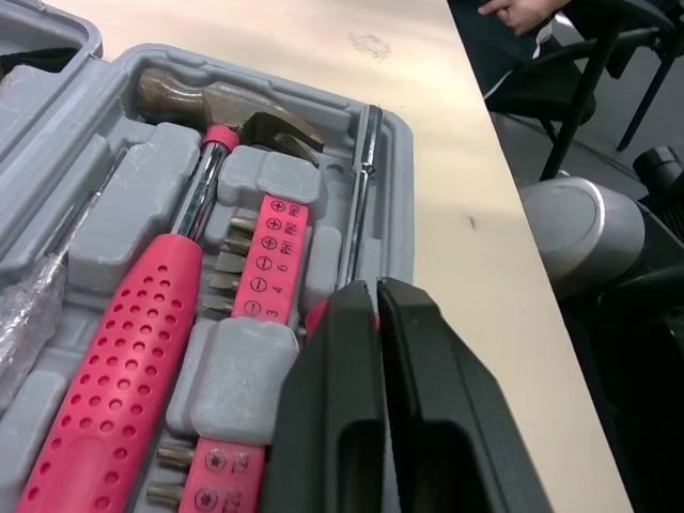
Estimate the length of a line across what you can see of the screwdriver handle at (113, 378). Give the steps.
Real span ≈ 2.0 cm
Endpoints: (80, 366), (164, 399)
Span in pixels = √((164 - 80)² + (399 - 366)²) = 90 px
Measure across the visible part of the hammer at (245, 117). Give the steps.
Real span ≈ 7.1 cm
Endpoints: (137, 88), (320, 137)
Span in pixels = √((320 - 137)² + (137 - 88)²) = 189 px
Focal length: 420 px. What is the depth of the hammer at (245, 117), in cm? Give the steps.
Distance from the camera = focal length × real span / span in pixels = 420 × 7.1 / 189 = 15.8 cm
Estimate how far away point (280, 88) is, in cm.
17.3
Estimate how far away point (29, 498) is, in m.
0.078
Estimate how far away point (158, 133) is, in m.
0.141
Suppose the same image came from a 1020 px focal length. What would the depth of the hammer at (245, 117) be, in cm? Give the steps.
Distance from the camera = focal length × real span / span in pixels = 1020 × 7.1 / 189 = 38.3 cm
